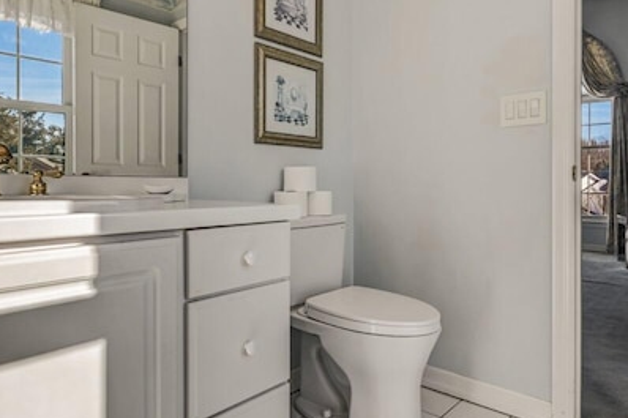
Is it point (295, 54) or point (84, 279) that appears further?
point (295, 54)

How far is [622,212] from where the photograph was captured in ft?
17.8

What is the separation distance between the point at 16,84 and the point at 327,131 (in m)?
1.29

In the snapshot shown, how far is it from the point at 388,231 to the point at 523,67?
94 cm

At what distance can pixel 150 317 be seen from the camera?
3.37 ft

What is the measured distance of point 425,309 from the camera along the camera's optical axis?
162 centimetres

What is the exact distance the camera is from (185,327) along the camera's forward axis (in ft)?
3.61

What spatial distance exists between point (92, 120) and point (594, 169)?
6067 millimetres

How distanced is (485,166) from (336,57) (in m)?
0.91

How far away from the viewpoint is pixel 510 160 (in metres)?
1.80

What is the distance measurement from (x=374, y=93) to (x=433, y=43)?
380mm

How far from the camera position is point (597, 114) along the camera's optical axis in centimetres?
573

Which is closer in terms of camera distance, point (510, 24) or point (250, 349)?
point (250, 349)

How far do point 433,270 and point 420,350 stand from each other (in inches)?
23.8

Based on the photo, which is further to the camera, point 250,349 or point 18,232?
point 250,349

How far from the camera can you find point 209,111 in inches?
68.7

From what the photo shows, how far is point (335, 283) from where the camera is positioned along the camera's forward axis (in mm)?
1946

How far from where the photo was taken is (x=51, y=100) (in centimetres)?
137

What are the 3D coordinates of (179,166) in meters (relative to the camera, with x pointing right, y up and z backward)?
(-0.48, 0.16, -1.66)

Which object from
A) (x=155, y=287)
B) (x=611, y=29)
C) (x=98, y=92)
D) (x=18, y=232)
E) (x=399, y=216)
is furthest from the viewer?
(x=611, y=29)

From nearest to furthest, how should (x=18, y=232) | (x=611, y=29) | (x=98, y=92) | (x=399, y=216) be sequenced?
(x=18, y=232), (x=98, y=92), (x=399, y=216), (x=611, y=29)

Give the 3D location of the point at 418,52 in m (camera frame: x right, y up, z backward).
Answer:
(0.48, 0.71, -2.04)

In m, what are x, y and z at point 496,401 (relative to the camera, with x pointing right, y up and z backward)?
(0.73, -0.75, -1.92)
